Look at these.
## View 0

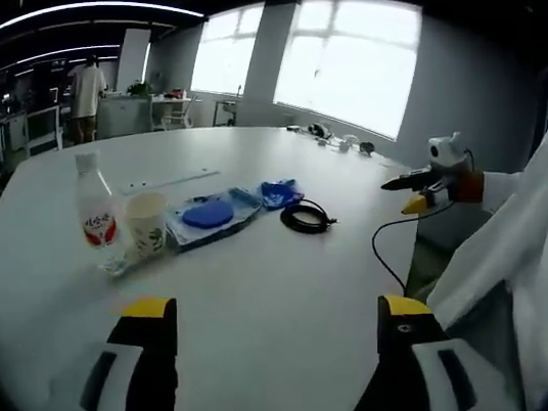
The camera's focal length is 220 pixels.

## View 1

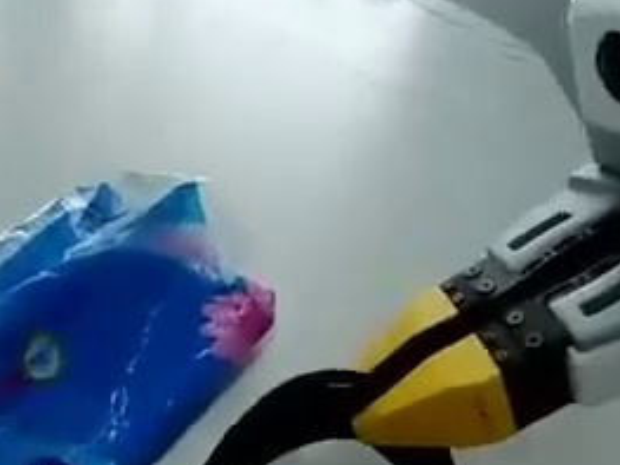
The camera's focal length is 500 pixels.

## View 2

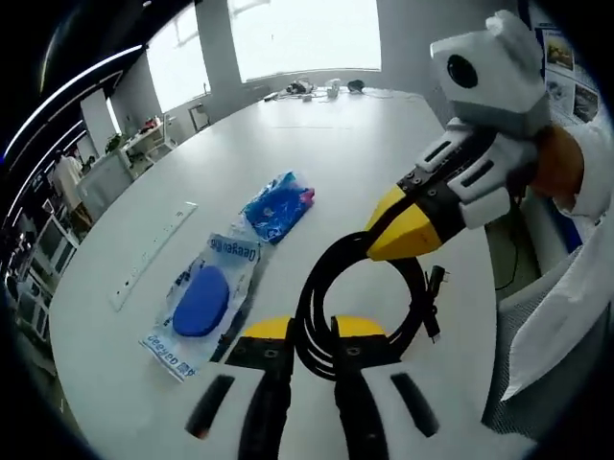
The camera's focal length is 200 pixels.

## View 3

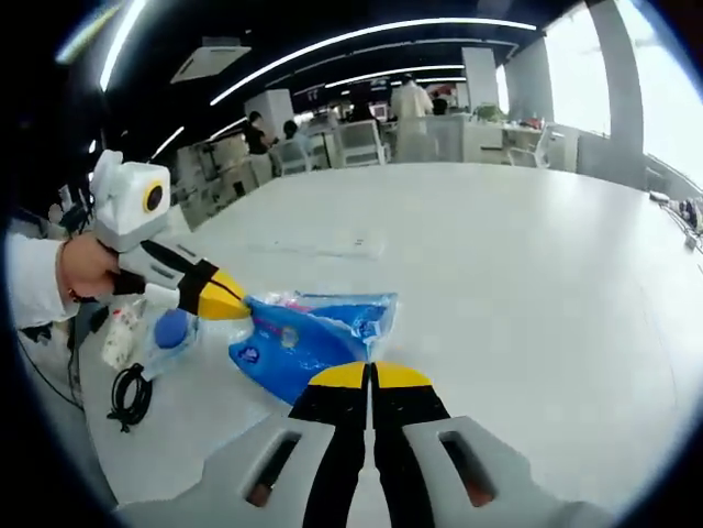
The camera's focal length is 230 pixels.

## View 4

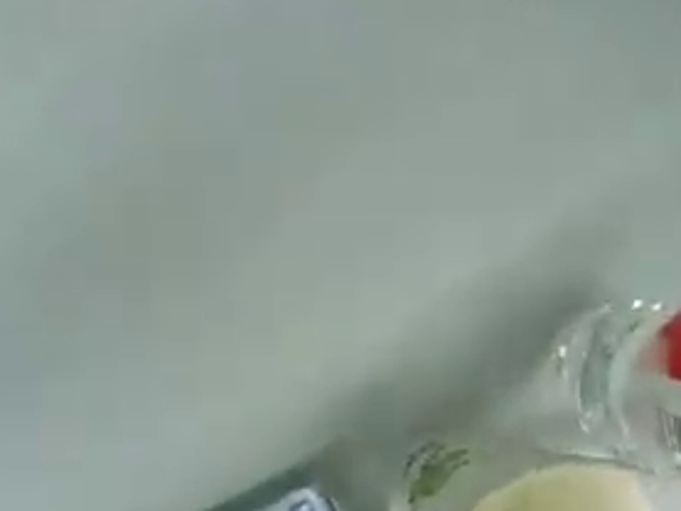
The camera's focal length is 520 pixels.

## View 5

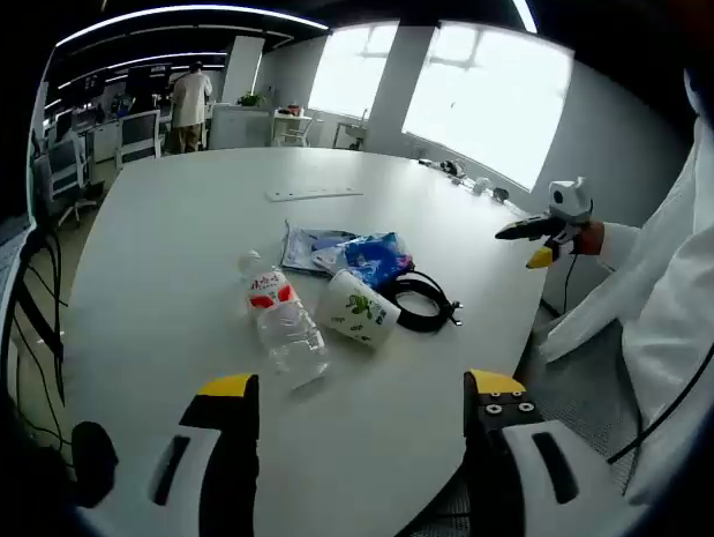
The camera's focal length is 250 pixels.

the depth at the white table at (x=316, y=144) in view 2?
~0.529 meters
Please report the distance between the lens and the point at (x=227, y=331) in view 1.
~0.174 meters
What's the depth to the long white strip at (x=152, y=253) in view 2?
~0.309 meters
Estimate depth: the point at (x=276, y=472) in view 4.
~0.168 meters
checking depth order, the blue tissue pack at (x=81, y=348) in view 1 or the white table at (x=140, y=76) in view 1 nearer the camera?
The blue tissue pack
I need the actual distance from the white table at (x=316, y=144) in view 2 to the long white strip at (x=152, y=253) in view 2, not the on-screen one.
~0.489 meters
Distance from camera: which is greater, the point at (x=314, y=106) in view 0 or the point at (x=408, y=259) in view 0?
The point at (x=314, y=106) in view 0
